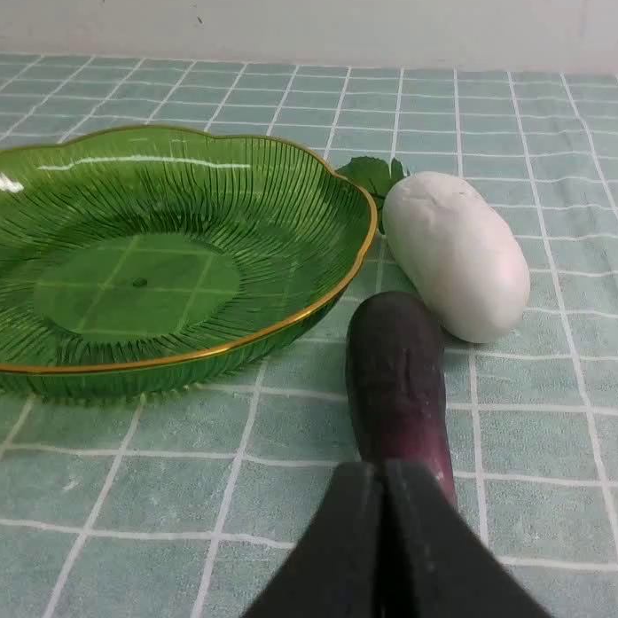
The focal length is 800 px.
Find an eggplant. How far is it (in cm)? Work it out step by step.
Position in the image: (396, 378)
Edge pixels: (350, 403), (445, 398)
Size in pixels = √((445 − 350)² + (403 − 398)²) = 95 px
True size ≈ 3.8 cm
Depth = focal length × true size ÷ size in pixels = 800 × 3.8 ÷ 95 = 32.0 cm
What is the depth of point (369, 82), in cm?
72.4
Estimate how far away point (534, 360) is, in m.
0.382
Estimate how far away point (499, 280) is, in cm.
36.4
